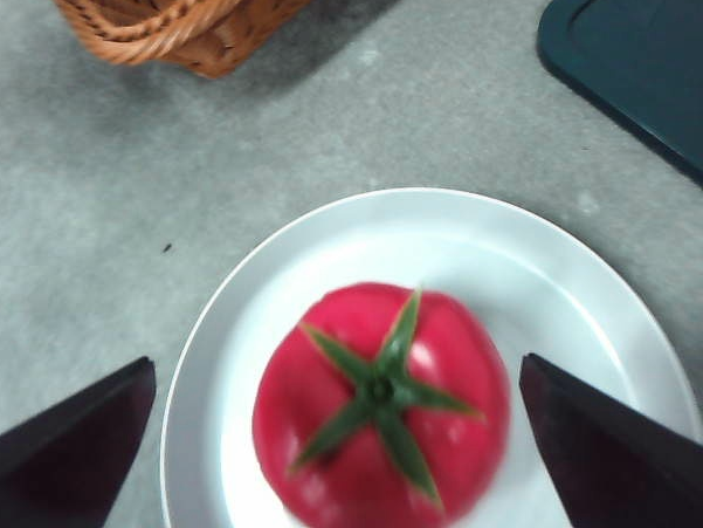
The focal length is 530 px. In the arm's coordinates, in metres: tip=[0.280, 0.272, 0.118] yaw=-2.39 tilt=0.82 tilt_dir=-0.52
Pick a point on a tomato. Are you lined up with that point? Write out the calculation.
Tomato: pixel (381, 408)
Where the gripper would land, going straight down: (366, 386)
Error right in the image: about 0.003 m
Error up in the image: about -0.006 m
Image right, in the arm's axes = (cos(yaw), sin(yaw)) = (cos(-2.39), sin(-2.39)) = (-0.731, -0.683)
Image up, in the arm's axes = (-sin(yaw), cos(yaw)) = (0.683, -0.731)
Move = error right * image right + error up * image up = 0.003 * (-0.731, -0.683) + (-0.006) * (0.683, -0.731) = (-0.006, 0.002) m
Goal = tip + move = (0.280, 0.272) + (-0.006, 0.002) = (0.274, 0.274) m
Length of the move = sqrt((-0.006)^2 + 0.002^2) = 0.006 m
Lined up (within 0.02 m)? 0.006 < 0.02, so yes
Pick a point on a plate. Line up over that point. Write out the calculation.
Plate: pixel (543, 293)
Where the gripper would land, going straight down: (366, 386)
Error right in the image: about 0.054 m
Error up in the image: about 0.041 m
Image right, in the arm's axes = (cos(yaw), sin(yaw)) = (cos(-2.39), sin(-2.39)) = (-0.731, -0.683)
Image up, in the arm's axes = (-sin(yaw), cos(yaw)) = (0.683, -0.731)
Move = error right * image right + error up * image up = 0.054 * (-0.731, -0.683) + 0.041 * (0.683, -0.731) = (-0.011, -0.067) m
Goal = tip + move = (0.280, 0.272) + (-0.011, -0.067) = (0.269, 0.205) m
Length of the move = sqrt((-0.011)^2 + (-0.067)^2) = 0.068 m
Lined up to begin with (within 0.02 m)? 0.068 >= 0.02, so no
